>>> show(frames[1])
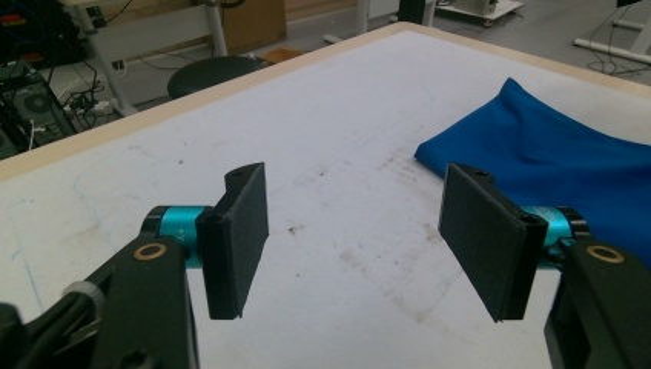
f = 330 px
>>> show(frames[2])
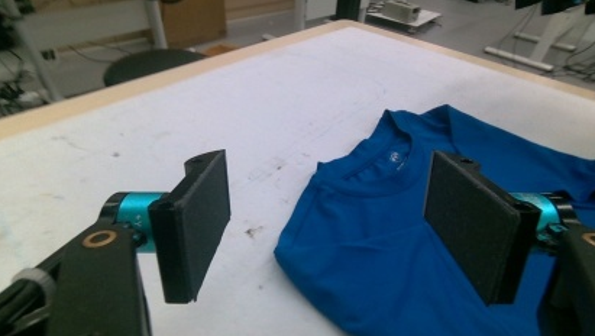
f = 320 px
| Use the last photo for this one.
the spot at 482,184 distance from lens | 8.1 centimetres |
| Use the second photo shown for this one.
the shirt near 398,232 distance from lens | 23.2 centimetres |
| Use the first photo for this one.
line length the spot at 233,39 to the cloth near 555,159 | 223.5 centimetres |
